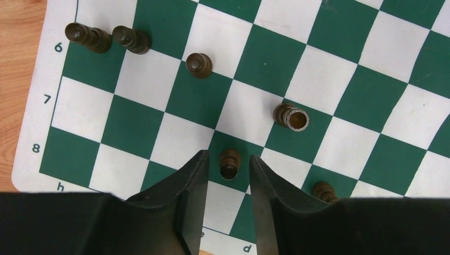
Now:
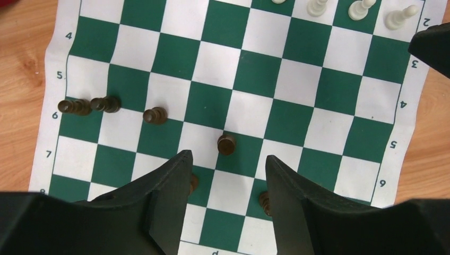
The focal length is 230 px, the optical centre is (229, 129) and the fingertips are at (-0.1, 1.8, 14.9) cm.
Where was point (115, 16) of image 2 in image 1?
out of view
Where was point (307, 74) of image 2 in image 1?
[408, 37]
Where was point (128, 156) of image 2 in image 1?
[153, 116]
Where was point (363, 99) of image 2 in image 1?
out of view
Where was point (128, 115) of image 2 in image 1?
[159, 60]
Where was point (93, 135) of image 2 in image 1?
[108, 81]
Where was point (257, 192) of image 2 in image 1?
[313, 181]
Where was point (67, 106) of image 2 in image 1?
[79, 33]
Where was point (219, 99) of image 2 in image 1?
[286, 55]
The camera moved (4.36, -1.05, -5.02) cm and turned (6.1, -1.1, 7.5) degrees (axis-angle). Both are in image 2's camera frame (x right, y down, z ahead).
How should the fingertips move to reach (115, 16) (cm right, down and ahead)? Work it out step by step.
Match in image 1: out of view, so can't triangulate
Depth ≈ 20.2 cm
Right of the camera ≈ -10.1 cm
Down from the camera ≈ -10.1 cm
From the fingertips = (right, down, depth) − fingertips = (-10.1, -10.1, 20.2) − (-0.1, 1.8, 14.9) = (-10.0, -11.9, 5.3) cm
Would the fingertips close on that exact spot? no
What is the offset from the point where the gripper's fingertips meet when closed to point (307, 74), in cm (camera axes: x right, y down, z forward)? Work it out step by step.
Match in image 1: (408, 37)
Lens distortion: small
With the camera's turn undone = (408, 37) rotated by (-6.1, 1.1, -7.5) degrees = (396, 41)
Disparity in x = 396 − 307 = 89 px
Pixels from centre = 396 − 229 = 167 px
Depth = (focal length × move right − pixels from centre × move ahead) ÷ disparity = (230 × 4.36 − 167 × (-5.02)) ÷ 89 = (1002.8 − (-838.34)) ÷ 89 = 1841.14 ÷ 89 = 20.7 cm
Right of the camera = (x − centre x) × depth ÷ focal length = (307 − 229) × 20.7 ÷ 230 = 7.0 cm
Down from the camera = (y − centre y) × depth ÷ focal length = (74 − 129) × 20.7 ÷ 230 = -5.0 cm
From the fingertips = (right, down, depth) − fingertips = (7.0, -5.0, 20.7) − (-0.1, 1.8, 14.9) = (7.1, -6.8, 5.8) cm
Would the fingertips close on that exact spot? no
